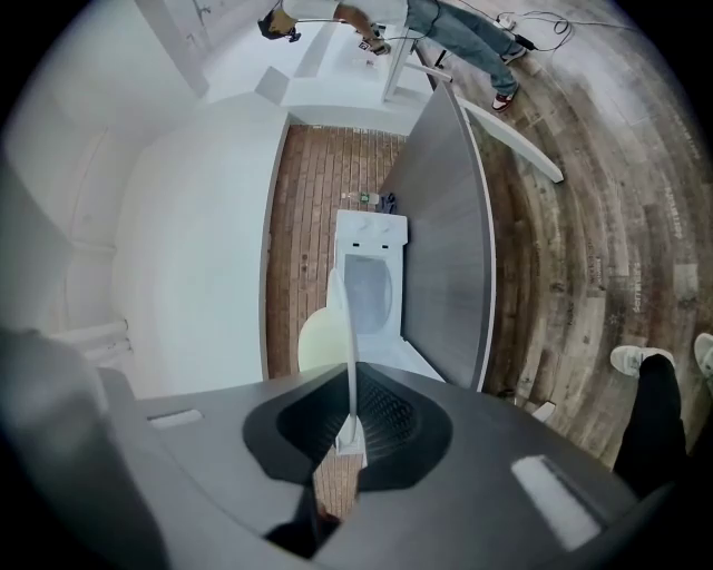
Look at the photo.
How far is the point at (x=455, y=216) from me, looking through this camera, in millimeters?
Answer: Around 342 mm.
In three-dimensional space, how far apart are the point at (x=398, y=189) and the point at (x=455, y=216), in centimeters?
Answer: Around 42.8 cm.
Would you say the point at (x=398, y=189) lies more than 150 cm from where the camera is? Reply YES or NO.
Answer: NO.
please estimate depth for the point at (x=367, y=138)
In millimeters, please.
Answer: Around 1070 mm.
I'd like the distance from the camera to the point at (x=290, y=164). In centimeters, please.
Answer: Around 100.6 cm.
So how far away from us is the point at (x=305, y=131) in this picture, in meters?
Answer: Around 1.013 m.
